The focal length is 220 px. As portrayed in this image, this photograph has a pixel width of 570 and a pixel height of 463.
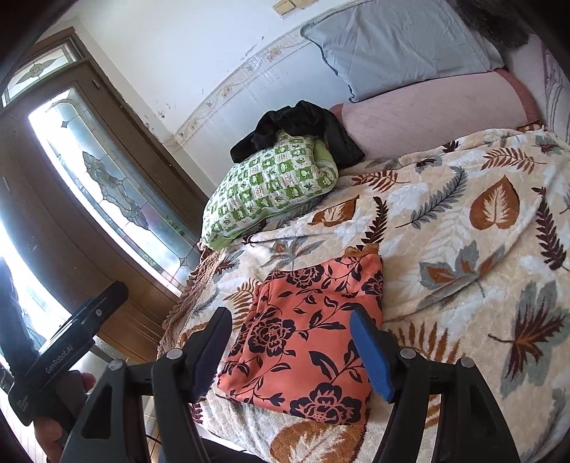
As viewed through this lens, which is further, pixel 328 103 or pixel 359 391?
pixel 328 103

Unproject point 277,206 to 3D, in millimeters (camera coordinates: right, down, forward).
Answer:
(-34, -134, 643)

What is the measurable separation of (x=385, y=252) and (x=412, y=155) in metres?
0.356

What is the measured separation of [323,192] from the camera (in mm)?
597

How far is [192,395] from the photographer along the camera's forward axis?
2.41 inches

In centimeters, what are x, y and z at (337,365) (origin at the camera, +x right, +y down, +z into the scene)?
(5.9, 13.9, 23.6)

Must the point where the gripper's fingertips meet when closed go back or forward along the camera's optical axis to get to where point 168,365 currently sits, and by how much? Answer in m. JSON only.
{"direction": "back", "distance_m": 0.063}

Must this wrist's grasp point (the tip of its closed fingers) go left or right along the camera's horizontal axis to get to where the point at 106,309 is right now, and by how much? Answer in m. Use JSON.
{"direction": "left", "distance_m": 0.138}

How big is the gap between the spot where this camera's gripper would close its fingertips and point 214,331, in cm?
5.1

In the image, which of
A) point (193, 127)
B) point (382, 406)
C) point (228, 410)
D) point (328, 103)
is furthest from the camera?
point (193, 127)

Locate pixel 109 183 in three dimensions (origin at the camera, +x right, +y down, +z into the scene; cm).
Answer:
(-91.3, -34.8, 79.7)

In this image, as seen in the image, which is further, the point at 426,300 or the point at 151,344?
the point at 151,344

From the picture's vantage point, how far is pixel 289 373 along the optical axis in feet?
0.822

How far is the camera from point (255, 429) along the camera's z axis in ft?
0.869

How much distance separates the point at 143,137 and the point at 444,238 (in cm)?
145.3

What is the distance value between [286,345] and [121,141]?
1.314 metres

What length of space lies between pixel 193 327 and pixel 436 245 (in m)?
0.616

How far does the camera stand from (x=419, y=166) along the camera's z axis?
0.493 metres

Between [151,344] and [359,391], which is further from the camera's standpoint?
[151,344]

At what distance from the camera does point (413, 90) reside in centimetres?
45.7

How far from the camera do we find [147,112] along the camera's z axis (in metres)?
0.936

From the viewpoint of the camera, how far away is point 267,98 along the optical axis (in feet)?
2.647

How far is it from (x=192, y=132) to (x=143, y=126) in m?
0.330

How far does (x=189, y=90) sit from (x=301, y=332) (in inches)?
48.58

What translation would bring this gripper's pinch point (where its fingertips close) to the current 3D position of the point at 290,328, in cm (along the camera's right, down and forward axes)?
(0.1, 8.2, 19.4)

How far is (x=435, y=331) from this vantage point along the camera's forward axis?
0.235 meters

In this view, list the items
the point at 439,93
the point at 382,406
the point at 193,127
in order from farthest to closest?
the point at 193,127
the point at 439,93
the point at 382,406
